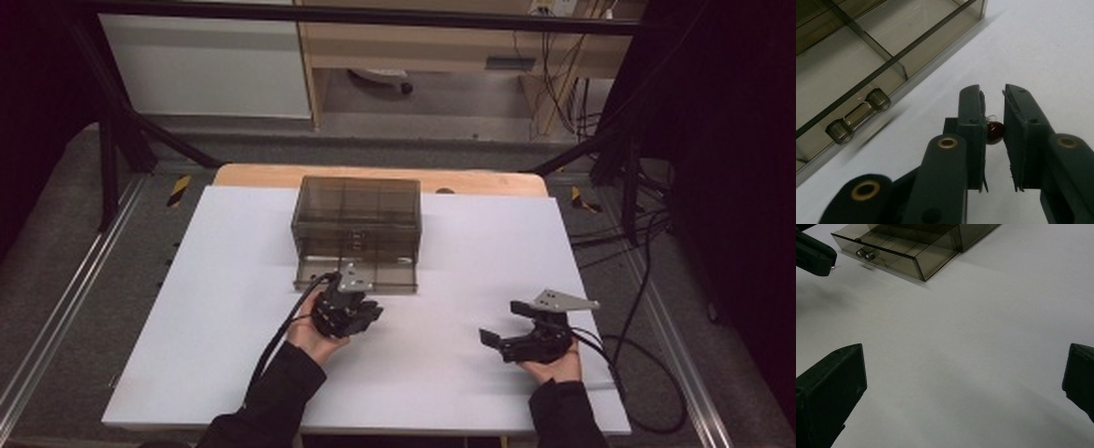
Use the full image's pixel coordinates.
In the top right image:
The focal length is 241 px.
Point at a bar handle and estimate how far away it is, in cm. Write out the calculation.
Pixel: (857, 115)
Endpoints: (832, 138), (886, 95)
Apparent span = sqrt((886 - 832)^2 + (138 - 95)^2) = 69 px
Real span: about 3.4 cm
Depth = focal length * real span / apparent span = 241 * 3.4 / 69 = 11.9 cm
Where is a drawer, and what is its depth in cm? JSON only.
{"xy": [816, 63], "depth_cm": 15.8}
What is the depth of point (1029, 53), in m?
0.17
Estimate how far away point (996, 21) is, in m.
0.18
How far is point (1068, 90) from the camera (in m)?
0.16
